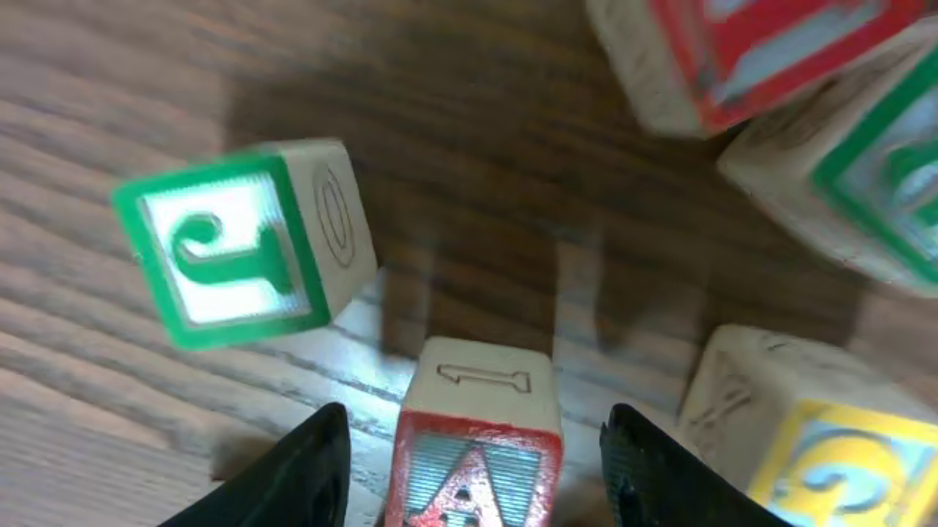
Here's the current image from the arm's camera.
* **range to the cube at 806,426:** 78 millimeters
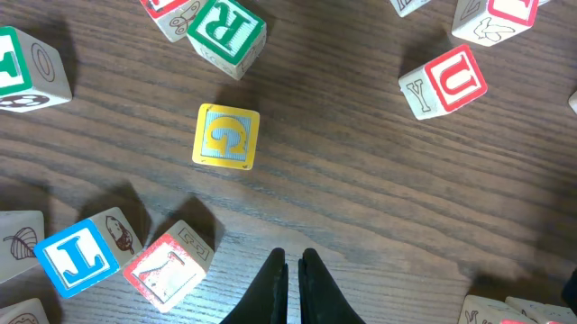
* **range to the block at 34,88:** 137 millimeters
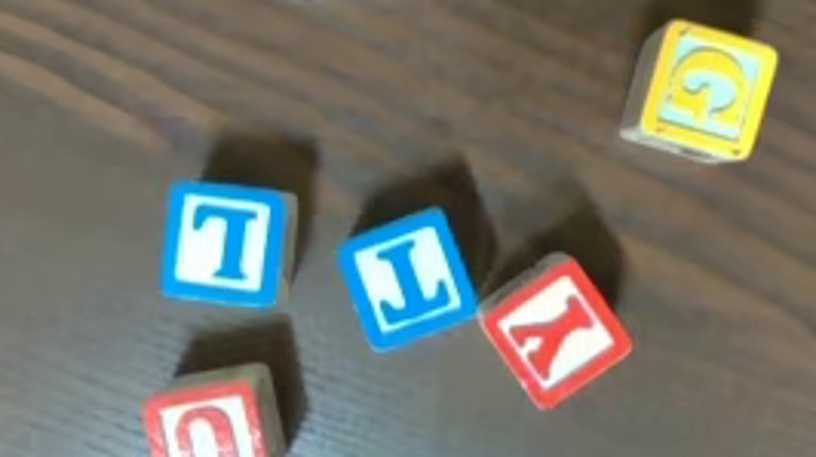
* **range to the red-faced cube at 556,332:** 262 millimeters
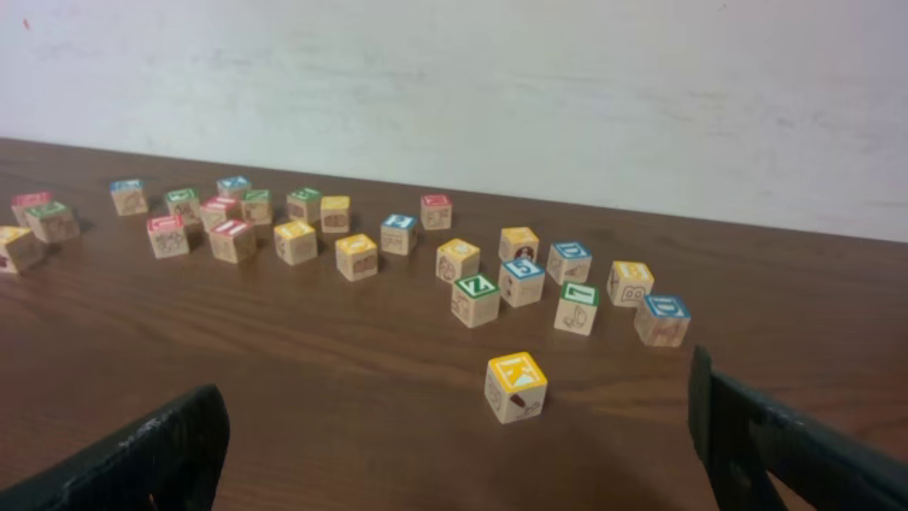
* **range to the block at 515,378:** 296 millimeters
